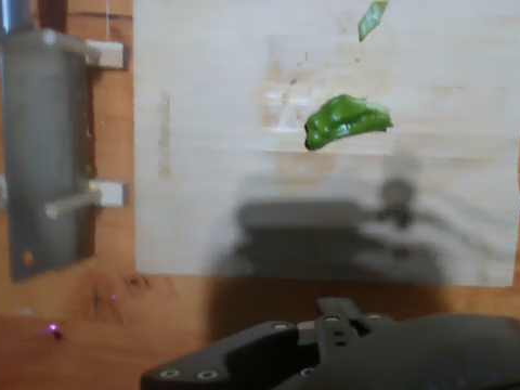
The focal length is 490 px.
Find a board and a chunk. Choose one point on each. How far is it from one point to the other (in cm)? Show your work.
Board: pixel (224, 195), depth ≈ 42.4 cm
Chunk: pixel (345, 117), depth ≈ 39.0 cm
Difference across the image ≈ 11.6 cm
Depth difference = 42.4 - 39.0 = 3.4 cm
Total distance = √(difference across the image² + depth difference²) = √(11.6² + 3.4²) = 12.1 cm
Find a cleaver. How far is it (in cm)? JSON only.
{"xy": [44, 163], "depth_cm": 37.3}
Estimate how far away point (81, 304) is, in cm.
45.7
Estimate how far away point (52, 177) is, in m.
0.38
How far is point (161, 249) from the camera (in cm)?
43.4
